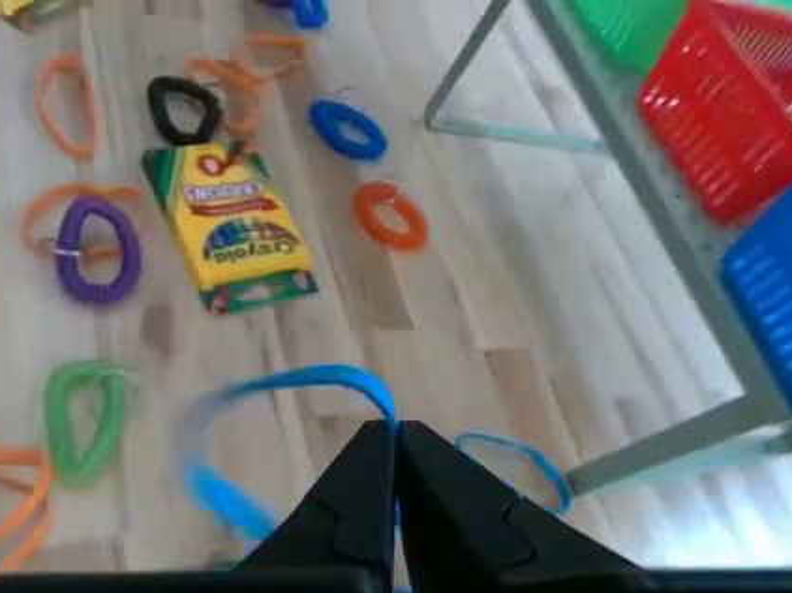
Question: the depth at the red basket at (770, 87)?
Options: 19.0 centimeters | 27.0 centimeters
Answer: 27.0 centimeters

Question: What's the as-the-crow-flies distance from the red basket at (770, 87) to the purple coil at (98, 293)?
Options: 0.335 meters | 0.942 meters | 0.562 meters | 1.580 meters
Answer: 0.335 meters

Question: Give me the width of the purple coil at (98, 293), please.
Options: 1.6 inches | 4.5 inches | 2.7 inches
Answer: 1.6 inches

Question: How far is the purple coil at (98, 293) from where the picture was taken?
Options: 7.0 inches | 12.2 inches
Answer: 12.2 inches

